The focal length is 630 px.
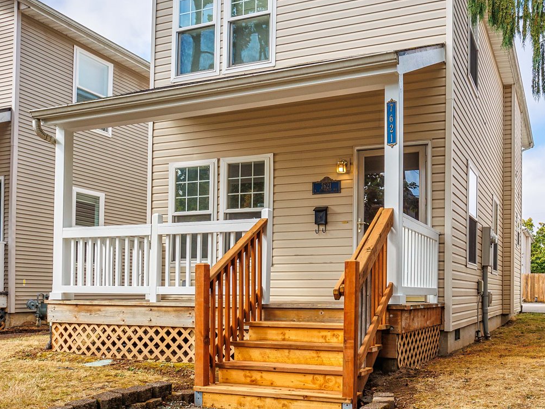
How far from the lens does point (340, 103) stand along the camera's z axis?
852 centimetres

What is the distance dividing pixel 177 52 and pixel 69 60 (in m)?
4.61

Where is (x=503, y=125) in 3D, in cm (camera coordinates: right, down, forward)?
(542, -184, 1494)

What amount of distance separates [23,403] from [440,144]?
561cm

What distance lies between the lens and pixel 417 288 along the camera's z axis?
267 inches

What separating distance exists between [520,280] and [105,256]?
42.7 ft

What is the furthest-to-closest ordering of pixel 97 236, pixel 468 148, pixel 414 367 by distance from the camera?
pixel 468 148
pixel 97 236
pixel 414 367

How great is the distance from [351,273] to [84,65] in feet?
35.4

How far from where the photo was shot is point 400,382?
224 inches

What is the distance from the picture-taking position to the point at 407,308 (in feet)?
20.3

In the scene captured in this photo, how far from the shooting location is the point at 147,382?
5611mm

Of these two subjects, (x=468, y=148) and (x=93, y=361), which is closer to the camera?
(x=93, y=361)

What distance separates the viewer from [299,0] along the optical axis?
9.03m

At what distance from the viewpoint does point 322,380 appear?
4.96 metres

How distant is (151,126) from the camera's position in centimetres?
959

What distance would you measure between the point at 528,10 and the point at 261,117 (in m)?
3.75

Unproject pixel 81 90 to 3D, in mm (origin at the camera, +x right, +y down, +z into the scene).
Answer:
(-4111, -2454, 13668)

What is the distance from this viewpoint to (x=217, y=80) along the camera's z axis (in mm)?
7181

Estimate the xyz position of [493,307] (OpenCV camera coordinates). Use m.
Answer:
(4.29, 2.01, 12.18)

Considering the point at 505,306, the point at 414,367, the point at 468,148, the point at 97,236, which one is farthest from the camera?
the point at 505,306

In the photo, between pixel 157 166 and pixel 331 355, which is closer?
pixel 331 355

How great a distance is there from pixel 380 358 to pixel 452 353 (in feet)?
7.44

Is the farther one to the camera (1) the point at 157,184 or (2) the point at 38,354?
(1) the point at 157,184
